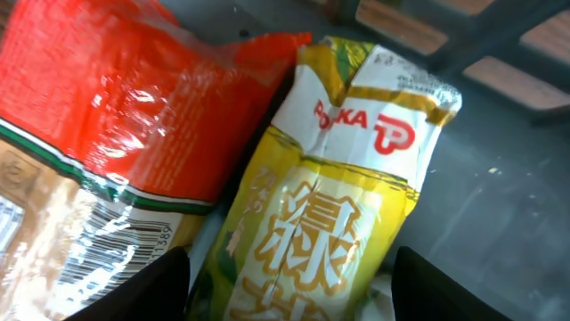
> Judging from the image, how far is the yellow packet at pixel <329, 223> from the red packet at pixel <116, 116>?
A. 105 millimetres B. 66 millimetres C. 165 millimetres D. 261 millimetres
B.
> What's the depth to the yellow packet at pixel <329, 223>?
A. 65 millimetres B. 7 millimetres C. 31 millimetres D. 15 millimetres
A.
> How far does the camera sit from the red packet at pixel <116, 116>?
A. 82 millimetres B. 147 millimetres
A.
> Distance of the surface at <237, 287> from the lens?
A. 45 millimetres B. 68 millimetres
B.
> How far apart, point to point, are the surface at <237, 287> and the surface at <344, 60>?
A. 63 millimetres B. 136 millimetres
A.
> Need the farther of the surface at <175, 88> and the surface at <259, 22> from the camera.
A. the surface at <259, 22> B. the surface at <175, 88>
A.
